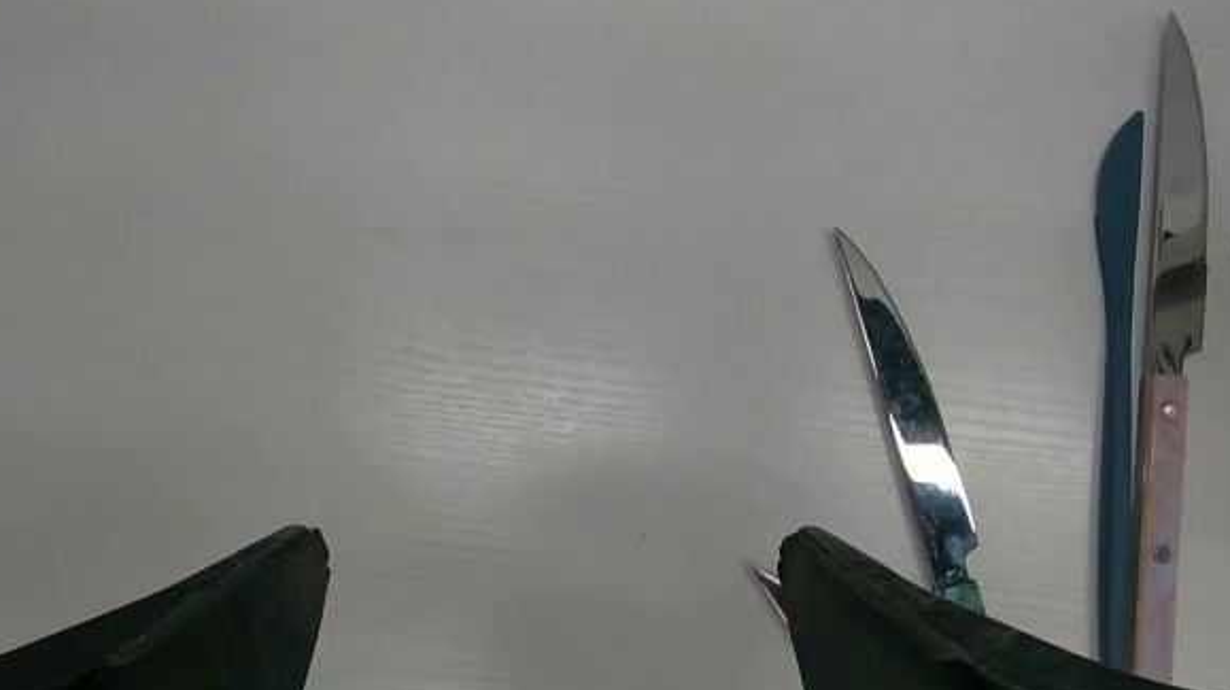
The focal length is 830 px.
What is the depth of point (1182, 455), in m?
0.266
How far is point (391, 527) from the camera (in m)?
0.271
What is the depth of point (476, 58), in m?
0.275
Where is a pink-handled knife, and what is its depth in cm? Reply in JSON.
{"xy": [1175, 315], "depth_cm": 27.0}
